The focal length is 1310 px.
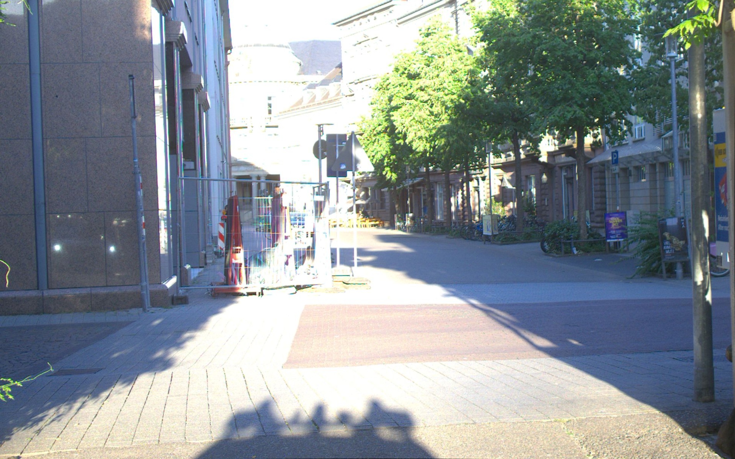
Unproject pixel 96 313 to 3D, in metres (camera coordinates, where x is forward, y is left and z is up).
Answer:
(19.66, 4.03, -1.32)

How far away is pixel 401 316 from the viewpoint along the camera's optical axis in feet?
59.6

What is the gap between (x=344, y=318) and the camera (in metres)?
17.9

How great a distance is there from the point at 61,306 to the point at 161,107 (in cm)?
346

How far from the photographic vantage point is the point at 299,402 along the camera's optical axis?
32.4 feet

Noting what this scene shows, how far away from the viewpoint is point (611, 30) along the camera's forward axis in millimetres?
40477

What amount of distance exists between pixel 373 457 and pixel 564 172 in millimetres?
64360

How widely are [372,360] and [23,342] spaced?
5518mm

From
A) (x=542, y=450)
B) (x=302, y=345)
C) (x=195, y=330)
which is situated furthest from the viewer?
(x=195, y=330)

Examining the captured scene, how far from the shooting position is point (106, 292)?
66.8 ft

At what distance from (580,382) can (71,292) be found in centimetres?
1175

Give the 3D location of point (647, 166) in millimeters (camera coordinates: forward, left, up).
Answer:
(56341, -12138, 2465)

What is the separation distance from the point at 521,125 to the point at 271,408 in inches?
1812

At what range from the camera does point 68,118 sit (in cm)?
2035

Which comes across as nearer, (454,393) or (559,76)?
(454,393)

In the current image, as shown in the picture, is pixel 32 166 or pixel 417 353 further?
pixel 32 166

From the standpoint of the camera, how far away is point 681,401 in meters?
9.00

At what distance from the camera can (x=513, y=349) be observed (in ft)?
44.9

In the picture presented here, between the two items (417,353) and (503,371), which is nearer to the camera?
(503,371)

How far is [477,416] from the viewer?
8529 mm

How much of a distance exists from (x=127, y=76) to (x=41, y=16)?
5.18ft

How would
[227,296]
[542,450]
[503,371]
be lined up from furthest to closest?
[227,296] > [503,371] > [542,450]

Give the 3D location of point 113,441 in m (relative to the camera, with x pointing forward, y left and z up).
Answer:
(8.35, 1.60, -1.37)
